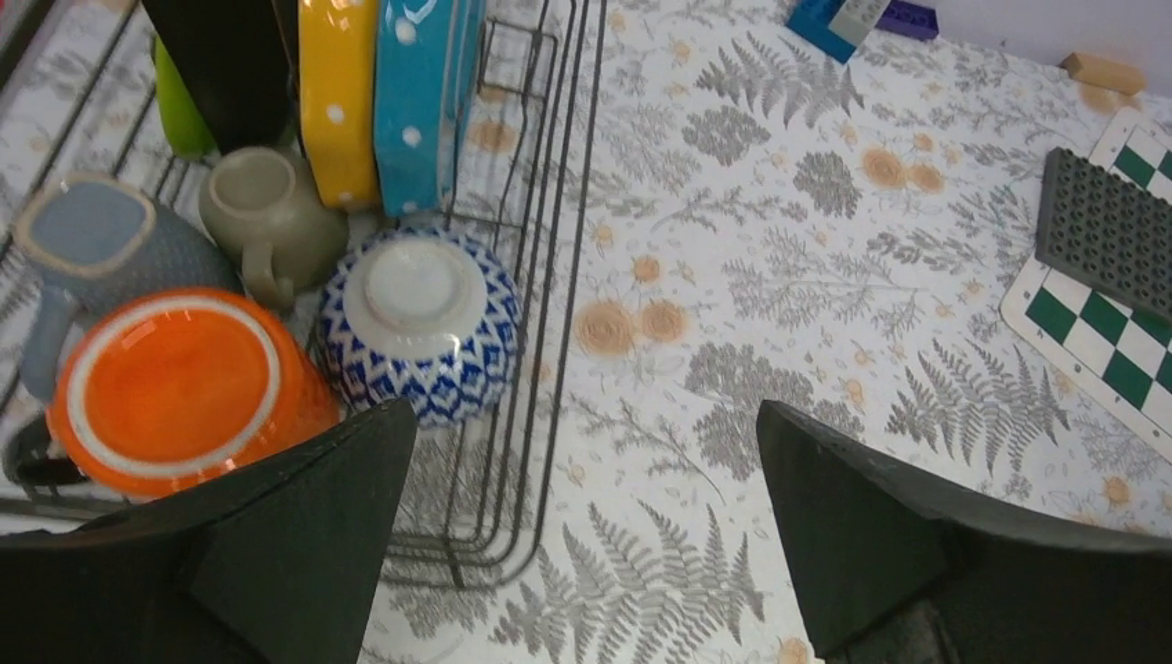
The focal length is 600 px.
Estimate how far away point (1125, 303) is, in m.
0.486
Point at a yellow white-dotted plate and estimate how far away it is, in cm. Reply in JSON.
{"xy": [339, 96], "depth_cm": 24.1}
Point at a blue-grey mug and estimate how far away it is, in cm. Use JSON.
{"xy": [96, 241], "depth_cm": 23.0}
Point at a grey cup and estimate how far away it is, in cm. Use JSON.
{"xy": [271, 208], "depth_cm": 28.9}
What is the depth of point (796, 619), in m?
0.346
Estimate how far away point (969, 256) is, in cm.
47.4
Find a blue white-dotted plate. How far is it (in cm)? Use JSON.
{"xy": [413, 96], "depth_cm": 24.4}
